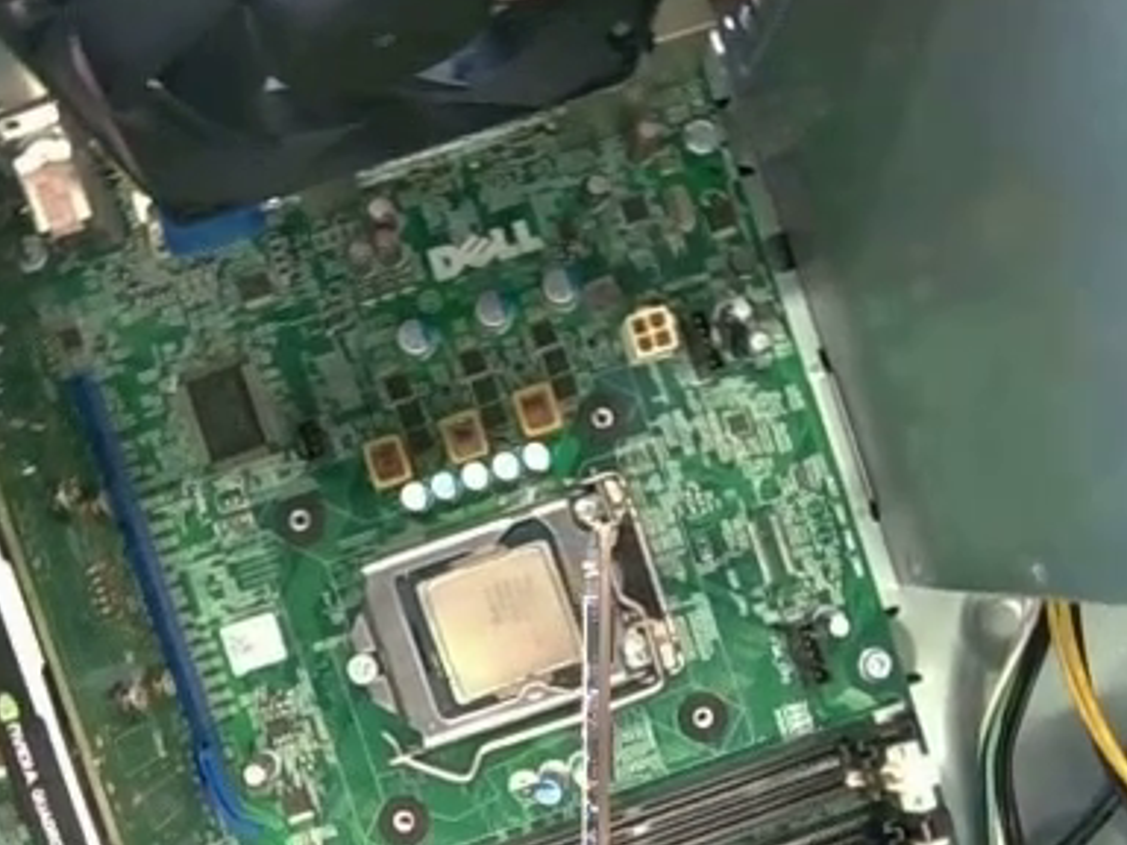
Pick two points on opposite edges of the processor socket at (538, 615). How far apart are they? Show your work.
Real size ~ 6.9 cm
Endpoints: (376, 676), (654, 572)
Size in pixels = sqrt((654 - 376)**2 + (676 - 572)**2) = 297 px
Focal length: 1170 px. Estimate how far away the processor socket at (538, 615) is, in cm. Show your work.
Distance = focal length * real size / size in pixels = 1170 * 6.9 / 297 = 27.2 cm
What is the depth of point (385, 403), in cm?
27.4
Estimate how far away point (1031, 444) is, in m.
0.201
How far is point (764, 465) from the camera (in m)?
0.278
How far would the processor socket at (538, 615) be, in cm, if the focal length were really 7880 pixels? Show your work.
Distance = focal length * real size / size in pixels = 7880 * 6.9 / 297 = 183.1 cm
